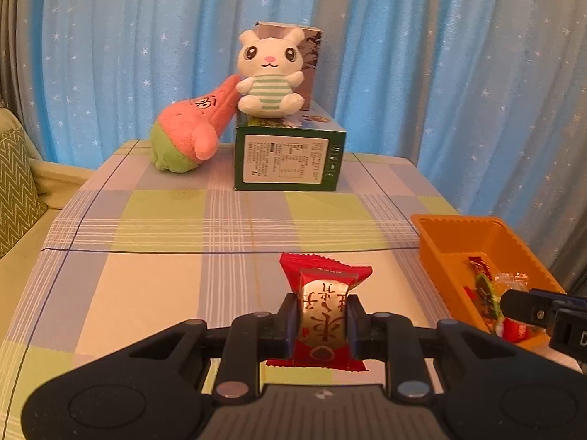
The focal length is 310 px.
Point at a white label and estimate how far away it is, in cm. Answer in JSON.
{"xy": [272, 158], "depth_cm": 55.1}
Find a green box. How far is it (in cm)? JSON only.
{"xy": [295, 151], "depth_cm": 55.4}
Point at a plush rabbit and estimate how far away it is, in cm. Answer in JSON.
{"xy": [270, 63], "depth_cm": 49.2}
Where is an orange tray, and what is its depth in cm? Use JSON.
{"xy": [447, 239], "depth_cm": 50.4}
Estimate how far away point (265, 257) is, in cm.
43.7
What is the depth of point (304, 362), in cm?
13.9
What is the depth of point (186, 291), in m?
0.358
